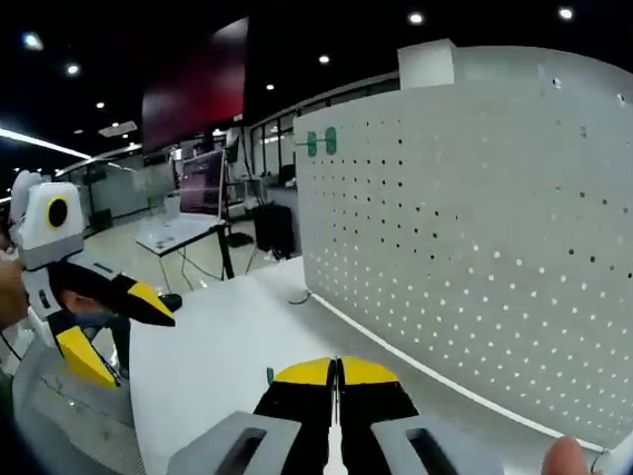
<question>What distance separates the spot at pixel column 323, row 104 from the camera?
(A) 717.4cm (B) 437.1cm</question>
<answer>B</answer>
<question>distance from the spot at pixel column 323, row 104 to the spot at pixel column 294, row 205?
(A) 307.1cm (B) 216.4cm (C) 152.4cm</question>
<answer>A</answer>
<question>What is the depth separation between the spot at pixel column 520, row 195 and the spot at pixel column 226, row 112, the farther of the two?
(A) 20.4cm (B) 40.3cm</question>
<answer>B</answer>
<question>Do you think the spot at pixel column 339, row 184 or the spot at pixel column 507, row 286 is closer to the camera?
(A) the spot at pixel column 507, row 286 (B) the spot at pixel column 339, row 184</question>
<answer>A</answer>
<question>Calculate the distance from the spot at pixel column 520, row 195 to the spot at pixel column 507, row 286.
(A) 4.4cm (B) 9.2cm</question>
<answer>B</answer>
<question>Let me know the depth of the spot at pixel column 203, row 274.
(A) 247.2cm (B) 126.7cm (C) 64.9cm</question>
<answer>A</answer>
<question>i need the depth for the spot at pixel column 294, row 205
(A) 891.8cm (B) 387.3cm (C) 255.3cm (D) 587.7cm</question>
<answer>C</answer>
